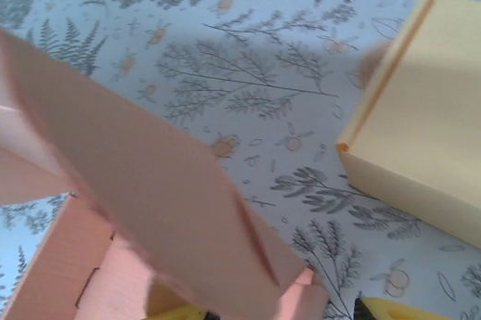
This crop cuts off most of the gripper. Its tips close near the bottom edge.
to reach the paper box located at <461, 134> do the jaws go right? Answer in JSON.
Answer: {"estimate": true}
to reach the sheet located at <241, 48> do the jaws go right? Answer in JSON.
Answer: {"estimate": false}
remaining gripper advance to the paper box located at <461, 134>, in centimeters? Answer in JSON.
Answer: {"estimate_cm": 8}
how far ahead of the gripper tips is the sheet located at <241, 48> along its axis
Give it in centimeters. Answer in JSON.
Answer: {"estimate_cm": 22}
